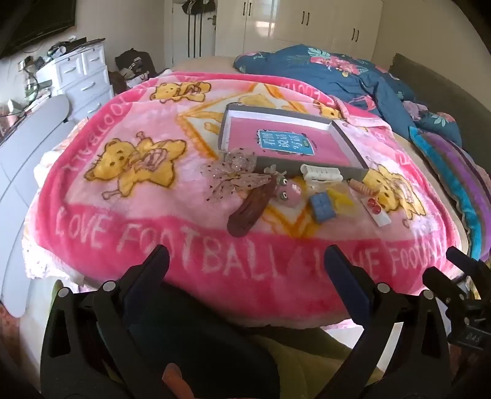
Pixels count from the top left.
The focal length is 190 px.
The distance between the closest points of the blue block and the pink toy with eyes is 1.7 cm.
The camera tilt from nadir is 40 deg.
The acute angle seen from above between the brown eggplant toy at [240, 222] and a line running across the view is 58 deg.
